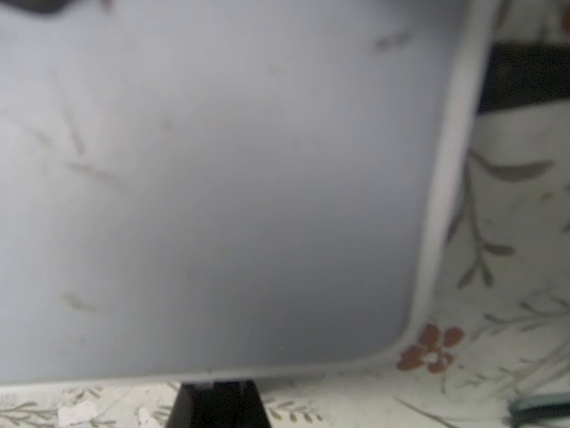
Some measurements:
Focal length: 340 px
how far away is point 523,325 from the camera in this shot Approximately 9.5 cm
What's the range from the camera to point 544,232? Approximately 8.0 cm
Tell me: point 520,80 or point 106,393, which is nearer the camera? Point 520,80
